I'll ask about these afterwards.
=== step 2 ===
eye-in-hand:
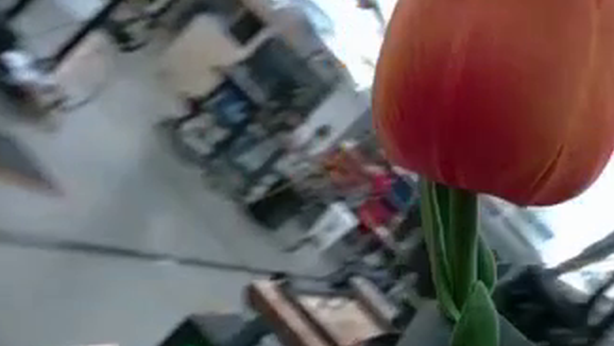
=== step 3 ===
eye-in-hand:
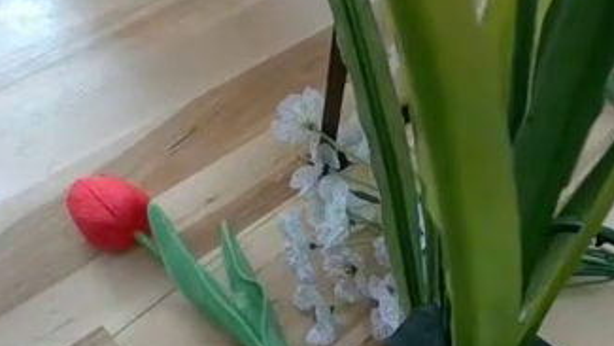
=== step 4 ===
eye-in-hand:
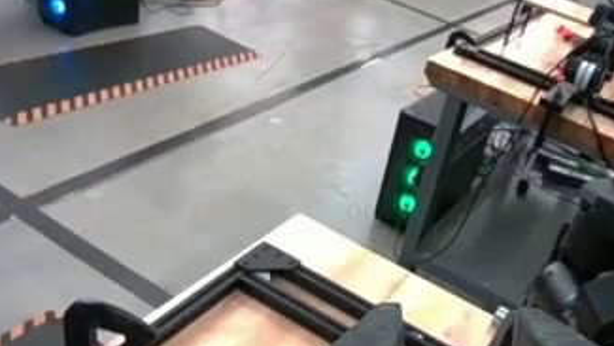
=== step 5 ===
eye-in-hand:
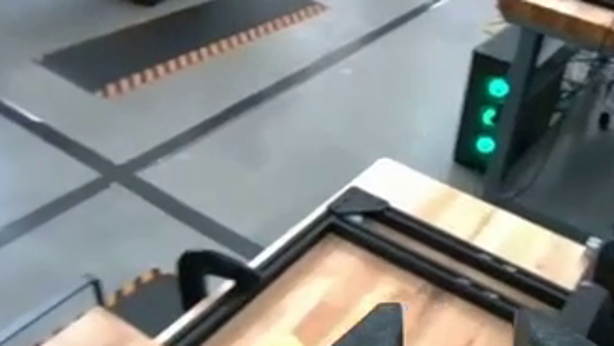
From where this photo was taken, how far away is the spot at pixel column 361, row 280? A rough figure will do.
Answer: About 0.7m
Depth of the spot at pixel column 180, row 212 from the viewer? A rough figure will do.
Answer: About 2.2m
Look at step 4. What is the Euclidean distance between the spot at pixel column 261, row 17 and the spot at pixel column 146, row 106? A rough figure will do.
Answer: About 1.5m
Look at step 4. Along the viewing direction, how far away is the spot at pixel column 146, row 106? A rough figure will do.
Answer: About 3.0m
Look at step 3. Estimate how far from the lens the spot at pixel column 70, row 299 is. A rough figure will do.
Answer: About 0.3m
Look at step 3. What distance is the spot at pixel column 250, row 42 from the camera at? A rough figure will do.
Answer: About 0.4m
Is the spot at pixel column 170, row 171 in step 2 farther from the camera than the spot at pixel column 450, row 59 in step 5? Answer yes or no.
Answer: Yes
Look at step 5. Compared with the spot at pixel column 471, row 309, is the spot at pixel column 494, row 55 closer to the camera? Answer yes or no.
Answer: No
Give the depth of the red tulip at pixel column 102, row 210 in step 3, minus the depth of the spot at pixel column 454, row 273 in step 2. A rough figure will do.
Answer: 0.2m
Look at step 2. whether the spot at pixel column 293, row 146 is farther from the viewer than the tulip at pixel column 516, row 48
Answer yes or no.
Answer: Yes
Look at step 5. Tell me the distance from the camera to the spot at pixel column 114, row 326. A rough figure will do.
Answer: About 0.5m
